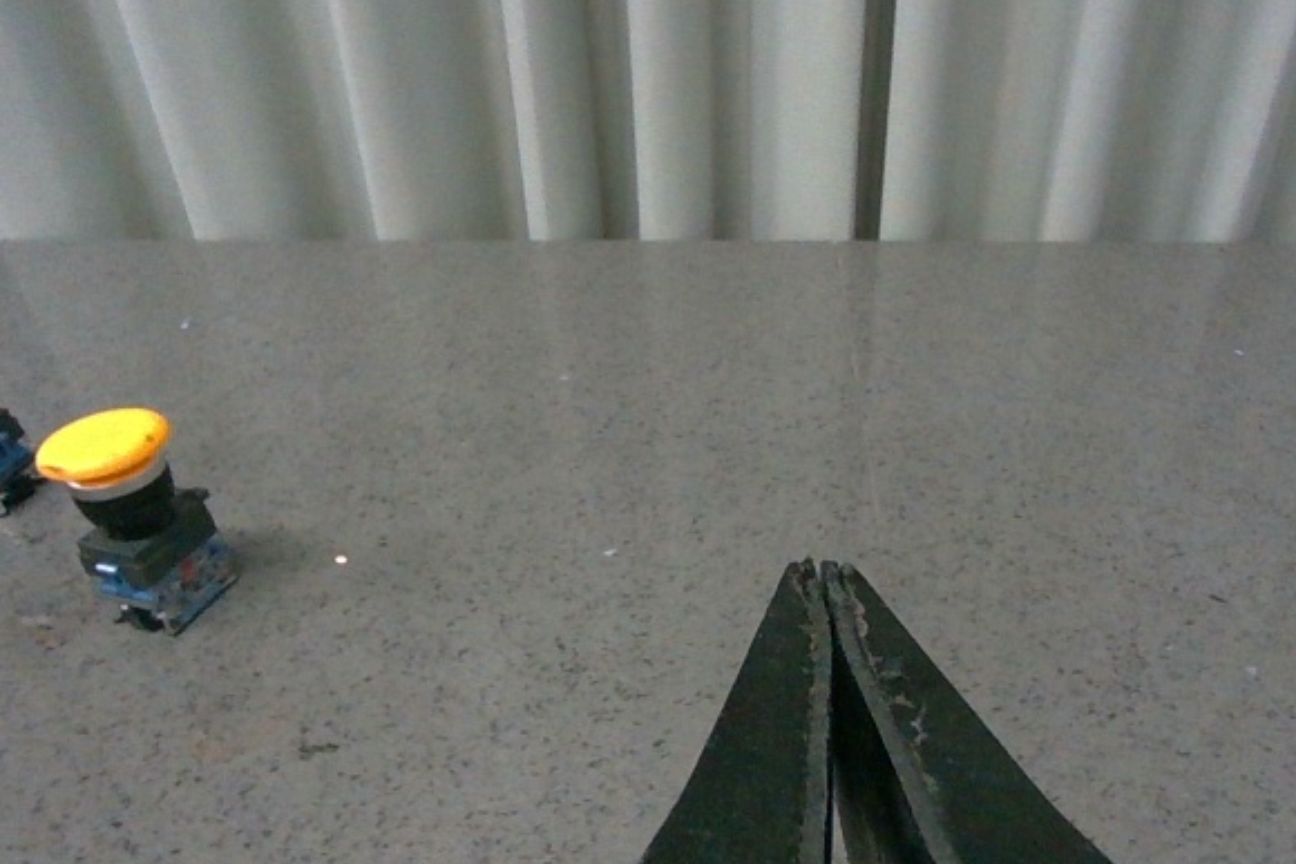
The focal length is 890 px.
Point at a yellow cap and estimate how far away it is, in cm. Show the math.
Position in the image: (106, 447)
Endpoints: (41, 447), (164, 447)
Size in the image = 164 - 41 = 123 px
True size ≈ 3.8 cm
Distance from the camera = focal length · true size / size in the image = 890 · 3.8 / 123 = 27.5 cm
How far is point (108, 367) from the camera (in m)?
0.50
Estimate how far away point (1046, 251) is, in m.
0.63
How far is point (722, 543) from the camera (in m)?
0.36
